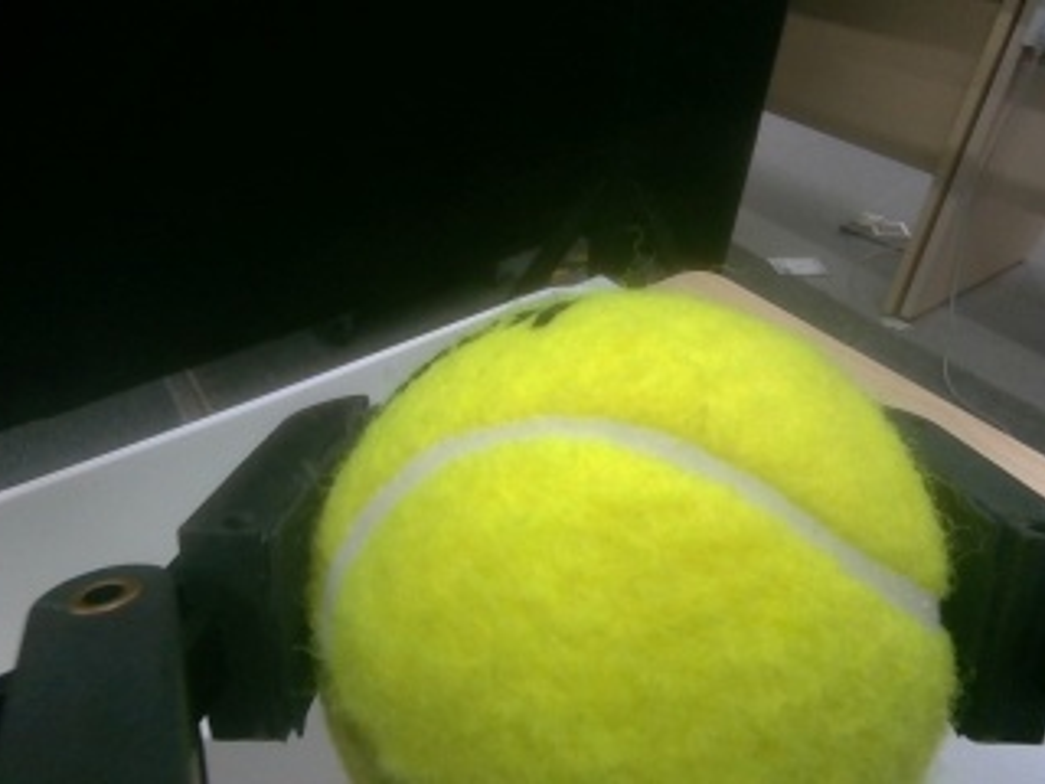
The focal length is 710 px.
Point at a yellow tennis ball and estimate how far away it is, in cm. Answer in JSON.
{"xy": [628, 589], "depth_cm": 4.8}
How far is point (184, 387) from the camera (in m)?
1.41
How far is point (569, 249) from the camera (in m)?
1.49
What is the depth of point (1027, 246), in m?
1.82
